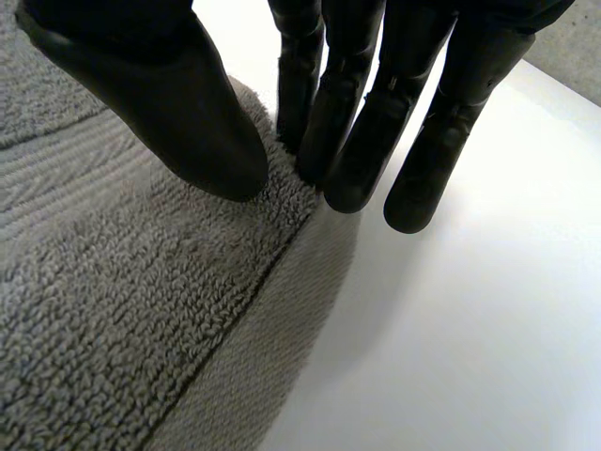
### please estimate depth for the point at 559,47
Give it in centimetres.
about 45.0 cm

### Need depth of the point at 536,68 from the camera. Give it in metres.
about 0.470 m

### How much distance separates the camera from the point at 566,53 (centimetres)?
about 44.6 cm

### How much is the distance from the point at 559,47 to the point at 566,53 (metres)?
about 0.011 m

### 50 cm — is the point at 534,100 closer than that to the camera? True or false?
true

